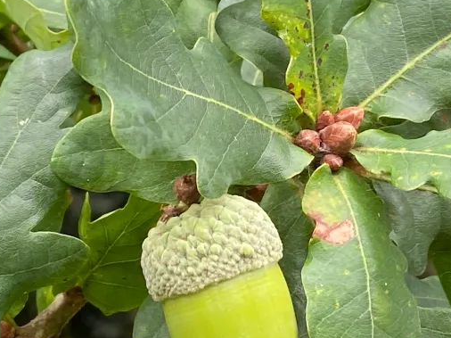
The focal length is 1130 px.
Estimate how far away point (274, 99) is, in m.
0.169
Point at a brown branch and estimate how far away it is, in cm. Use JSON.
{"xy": [37, 328], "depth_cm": 18.6}
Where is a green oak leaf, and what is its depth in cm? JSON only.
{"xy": [358, 309], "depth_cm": 15.5}
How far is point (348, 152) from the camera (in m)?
0.169
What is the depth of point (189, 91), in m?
0.155
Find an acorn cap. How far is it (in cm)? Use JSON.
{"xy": [208, 247], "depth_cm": 16.0}
